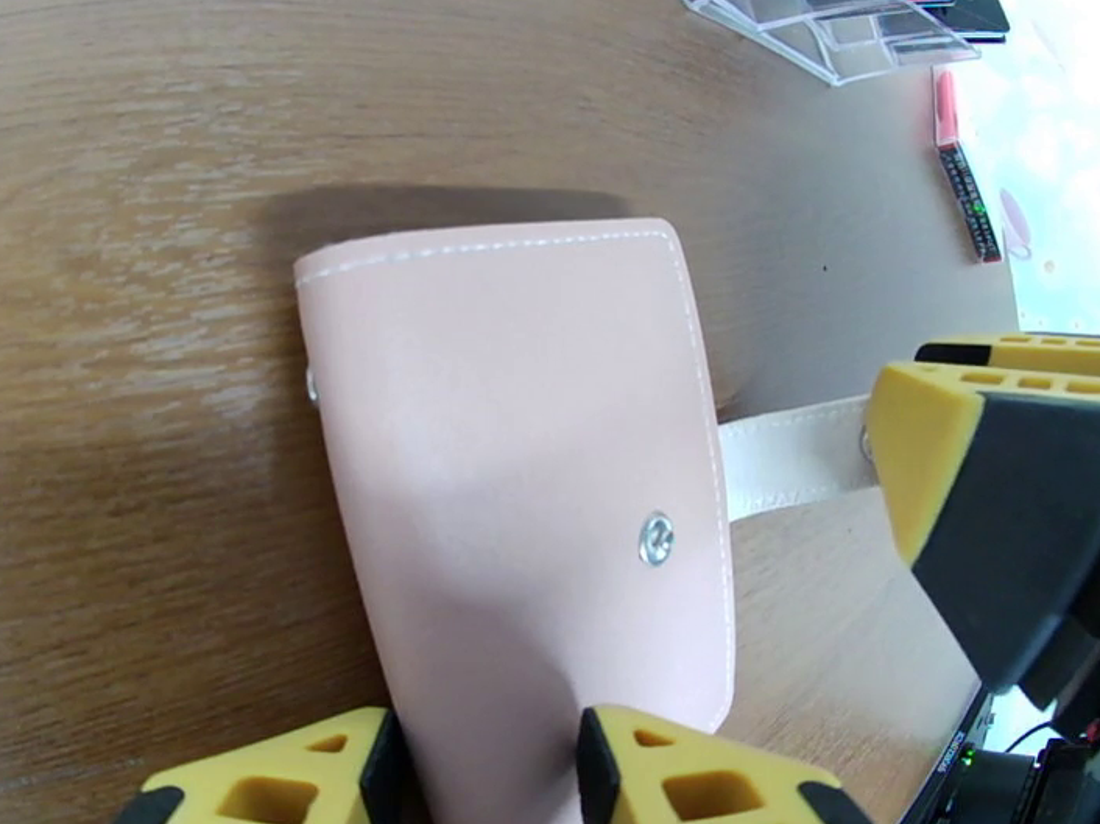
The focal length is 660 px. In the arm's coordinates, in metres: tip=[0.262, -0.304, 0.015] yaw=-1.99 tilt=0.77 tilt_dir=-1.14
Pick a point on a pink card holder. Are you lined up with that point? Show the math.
Pink card holder: pixel (511, 376)
Where the gripper would land, going straight down: (514, 720)
Offset right in the image ≈ -0.006 m
Offset up in the image ≈ 0.051 m
Image right, in the arm's axes = (cos(yaw), sin(yaw)) = (cos(-1.99), sin(-1.99)) = (-0.407, -0.913)
Image up, in the arm's axes = (-sin(yaw), cos(yaw)) = (0.913, -0.407)
Move = offset right × image right + offset up × image up = -0.006 × (-0.407, -0.913) + 0.051 × (0.913, -0.407) = (0.049, -0.015) m
Target = tip + move = (0.262, -0.304) + (0.049, -0.015) = (0.311, -0.319) m
Length of the move = √(0.049² + (-0.015)²) = 0.051 m
Lined up (within 0.02 m)? 0.051 ≥ 0.02, so no
